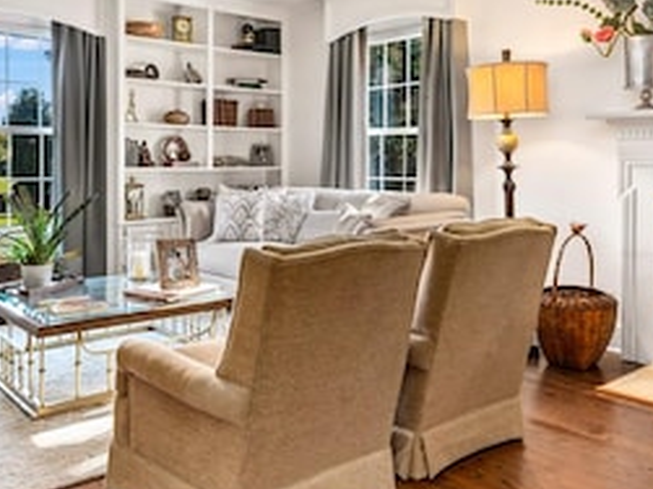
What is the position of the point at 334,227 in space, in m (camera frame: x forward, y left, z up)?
(4.83, -0.05, 0.14)

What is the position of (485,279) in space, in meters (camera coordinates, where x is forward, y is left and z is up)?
(2.62, -0.57, -0.11)

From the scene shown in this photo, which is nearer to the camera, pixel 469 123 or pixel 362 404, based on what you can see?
pixel 362 404

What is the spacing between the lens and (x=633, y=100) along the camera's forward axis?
405 cm

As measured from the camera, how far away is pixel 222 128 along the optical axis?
619 centimetres

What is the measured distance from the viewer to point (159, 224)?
5.77 metres

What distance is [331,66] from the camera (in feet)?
19.2

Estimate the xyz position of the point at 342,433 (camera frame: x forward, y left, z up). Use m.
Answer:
(2.34, -0.05, -0.58)

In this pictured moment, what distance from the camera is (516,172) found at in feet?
15.3

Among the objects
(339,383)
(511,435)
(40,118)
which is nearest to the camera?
(339,383)

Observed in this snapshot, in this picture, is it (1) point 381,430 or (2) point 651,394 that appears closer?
(1) point 381,430

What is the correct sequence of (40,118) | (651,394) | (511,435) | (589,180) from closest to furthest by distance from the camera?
(511,435)
(651,394)
(589,180)
(40,118)

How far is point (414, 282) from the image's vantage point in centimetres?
227

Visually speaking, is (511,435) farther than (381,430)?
Yes

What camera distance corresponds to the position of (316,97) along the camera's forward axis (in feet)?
20.4

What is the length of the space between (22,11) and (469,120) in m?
3.32

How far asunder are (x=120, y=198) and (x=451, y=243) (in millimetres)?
3689

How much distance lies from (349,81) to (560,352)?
110 inches

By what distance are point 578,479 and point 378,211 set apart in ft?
7.31

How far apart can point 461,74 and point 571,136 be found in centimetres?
93

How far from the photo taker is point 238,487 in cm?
212

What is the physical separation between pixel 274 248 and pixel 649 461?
1.86 metres

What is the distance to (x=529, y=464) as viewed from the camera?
9.42ft
